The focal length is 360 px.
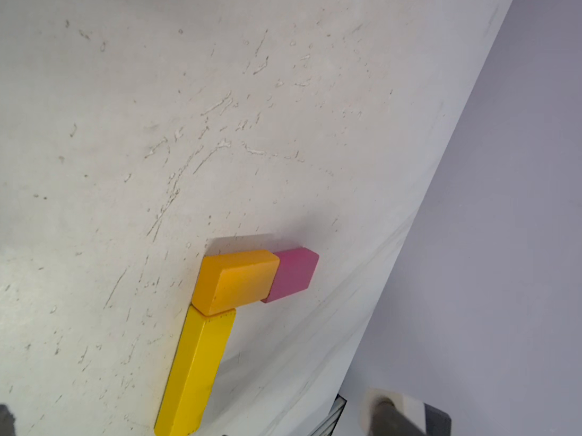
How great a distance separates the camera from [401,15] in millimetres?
288

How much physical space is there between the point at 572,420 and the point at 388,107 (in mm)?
490

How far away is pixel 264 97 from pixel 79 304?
0.433 feet

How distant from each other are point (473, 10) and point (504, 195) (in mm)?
251

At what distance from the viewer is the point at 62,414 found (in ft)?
0.487

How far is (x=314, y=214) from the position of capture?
297 millimetres

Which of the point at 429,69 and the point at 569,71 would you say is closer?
the point at 429,69

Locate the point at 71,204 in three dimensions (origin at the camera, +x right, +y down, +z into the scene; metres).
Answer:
(-0.081, -0.005, 0.117)

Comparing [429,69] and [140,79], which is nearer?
[140,79]

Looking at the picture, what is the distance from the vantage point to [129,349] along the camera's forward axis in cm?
17.2

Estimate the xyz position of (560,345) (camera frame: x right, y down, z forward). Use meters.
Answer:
(0.331, 0.155, 0.569)

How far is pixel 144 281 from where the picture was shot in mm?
164

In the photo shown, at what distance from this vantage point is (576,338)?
0.563 metres

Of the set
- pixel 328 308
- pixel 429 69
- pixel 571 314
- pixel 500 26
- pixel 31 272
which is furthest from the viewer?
pixel 571 314

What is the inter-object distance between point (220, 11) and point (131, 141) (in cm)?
6.3

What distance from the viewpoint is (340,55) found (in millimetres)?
239

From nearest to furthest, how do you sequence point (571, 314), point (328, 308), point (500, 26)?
1. point (328, 308)
2. point (500, 26)
3. point (571, 314)

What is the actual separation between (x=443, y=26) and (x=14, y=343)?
0.399 metres

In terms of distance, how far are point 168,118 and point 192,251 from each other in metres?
0.071

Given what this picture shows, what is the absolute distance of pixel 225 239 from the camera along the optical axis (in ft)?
0.685

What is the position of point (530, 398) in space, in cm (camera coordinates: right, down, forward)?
(30.8, 23.0, 58.4)

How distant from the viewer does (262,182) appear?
21.8 centimetres

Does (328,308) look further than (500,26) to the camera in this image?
No
